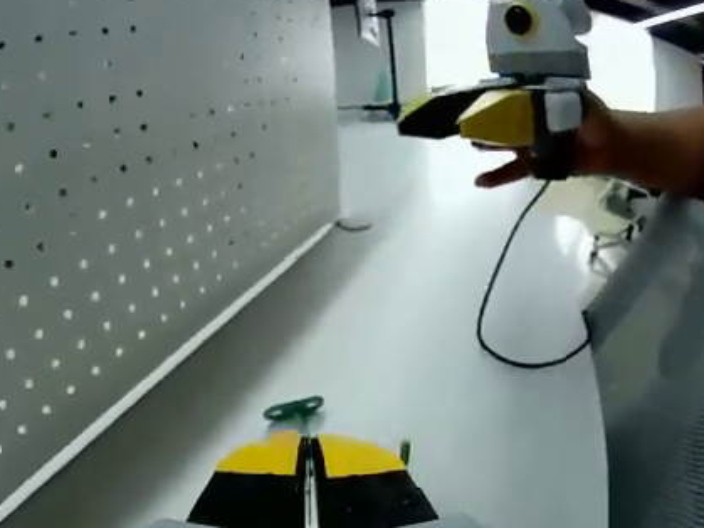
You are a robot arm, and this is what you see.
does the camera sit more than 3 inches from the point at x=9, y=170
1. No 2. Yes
2
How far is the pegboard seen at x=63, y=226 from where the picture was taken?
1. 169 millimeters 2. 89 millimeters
1
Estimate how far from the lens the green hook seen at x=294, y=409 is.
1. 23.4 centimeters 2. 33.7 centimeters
1
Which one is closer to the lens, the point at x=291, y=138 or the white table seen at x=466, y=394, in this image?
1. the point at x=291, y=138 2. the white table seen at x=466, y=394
2
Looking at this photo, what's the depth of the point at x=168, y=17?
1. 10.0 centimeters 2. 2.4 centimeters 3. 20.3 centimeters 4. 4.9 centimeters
3
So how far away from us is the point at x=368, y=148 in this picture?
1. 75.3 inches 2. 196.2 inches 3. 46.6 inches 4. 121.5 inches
3
